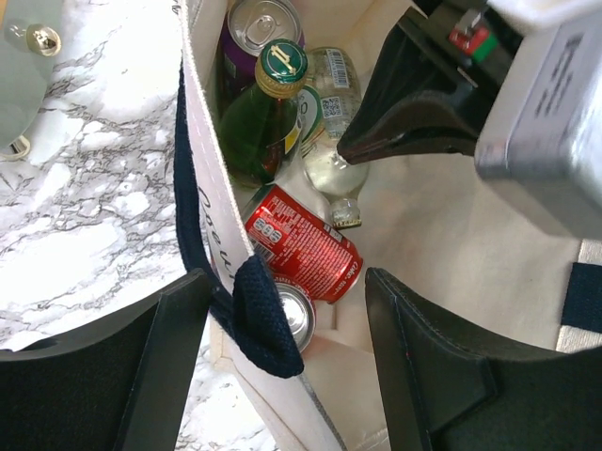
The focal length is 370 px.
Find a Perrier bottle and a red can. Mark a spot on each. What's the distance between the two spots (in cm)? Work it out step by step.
Perrier bottle: pixel (260, 127), depth: about 24.0 cm
Red can: pixel (299, 246), depth: about 31.4 cm
Offset across the image: about 8.5 cm
Depth offset = 31.4 - 24.0 = 7.4 cm
Distance = sqrt(offset across the image^2 + depth offset^2) = sqrt(8.5^2 + 7.4^2) = 11.3 cm
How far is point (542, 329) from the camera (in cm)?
21.6
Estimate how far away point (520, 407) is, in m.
0.050
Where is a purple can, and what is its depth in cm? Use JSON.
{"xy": [256, 23], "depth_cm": 26.5}
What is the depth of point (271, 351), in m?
0.127
